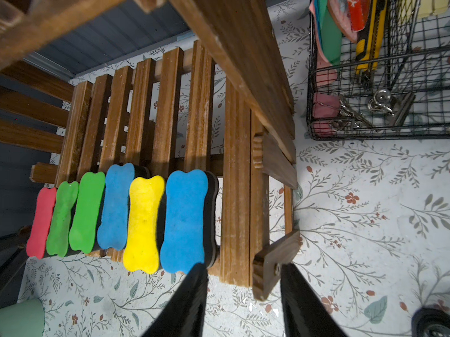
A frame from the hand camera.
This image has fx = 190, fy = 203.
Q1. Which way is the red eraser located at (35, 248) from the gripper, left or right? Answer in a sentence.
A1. In this image, the red eraser located at (35, 248) sits on the gripper's left.

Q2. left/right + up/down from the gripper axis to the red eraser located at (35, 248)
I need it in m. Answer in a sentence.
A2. The sideways and vertical offset from the gripper's axis to the red eraser located at (35, 248) is 0.233 m left and 0.083 m down.

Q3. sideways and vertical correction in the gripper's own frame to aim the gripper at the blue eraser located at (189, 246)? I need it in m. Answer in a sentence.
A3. To center the blue eraser located at (189, 246) on the tool axis, the gripper moves 0.041 m left and 0.023 m down.

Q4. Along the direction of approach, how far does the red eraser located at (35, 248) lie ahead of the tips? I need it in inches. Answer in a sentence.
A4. Only counting the approach direction, the red eraser located at (35, 248) is forward of the fingertip plane by 3.3 in.

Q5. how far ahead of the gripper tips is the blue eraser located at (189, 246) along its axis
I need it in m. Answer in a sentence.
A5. Only counting the approach direction, the blue eraser located at (189, 246) is forward of the fingertip plane by 0.036 m.

